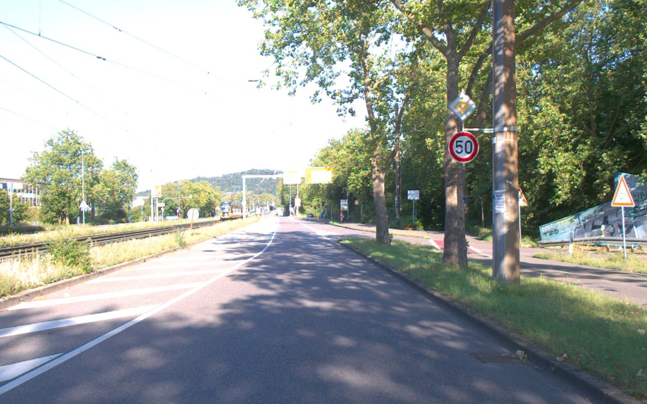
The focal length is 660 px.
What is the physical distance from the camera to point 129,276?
15922mm

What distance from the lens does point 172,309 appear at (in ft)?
34.6

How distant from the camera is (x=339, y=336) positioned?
8.37 metres

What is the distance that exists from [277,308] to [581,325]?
4.78 metres

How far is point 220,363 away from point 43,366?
176cm

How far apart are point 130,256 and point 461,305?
1198 centimetres

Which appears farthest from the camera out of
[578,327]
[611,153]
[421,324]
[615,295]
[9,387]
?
[611,153]

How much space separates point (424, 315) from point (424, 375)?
12.6ft

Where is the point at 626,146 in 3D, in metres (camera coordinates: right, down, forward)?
(18.36, -3.21, 40.68)

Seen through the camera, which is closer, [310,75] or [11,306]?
[11,306]

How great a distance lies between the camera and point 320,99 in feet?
86.8

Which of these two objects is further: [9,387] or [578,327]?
[578,327]

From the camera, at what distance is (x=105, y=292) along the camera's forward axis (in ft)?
42.1

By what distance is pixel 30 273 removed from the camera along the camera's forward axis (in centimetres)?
1251

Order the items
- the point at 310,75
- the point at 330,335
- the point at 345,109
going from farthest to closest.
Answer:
the point at 345,109, the point at 310,75, the point at 330,335

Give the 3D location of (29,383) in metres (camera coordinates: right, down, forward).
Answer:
(-2.65, 1.56, 5.92)

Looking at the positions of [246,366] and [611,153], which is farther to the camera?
[611,153]

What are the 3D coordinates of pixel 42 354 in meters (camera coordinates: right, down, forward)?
(-3.01, 1.56, 7.05)

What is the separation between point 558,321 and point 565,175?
2845 cm

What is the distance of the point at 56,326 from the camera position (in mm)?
8798

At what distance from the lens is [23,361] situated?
22.2ft

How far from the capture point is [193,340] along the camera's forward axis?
8047 millimetres

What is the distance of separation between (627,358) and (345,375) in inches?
103
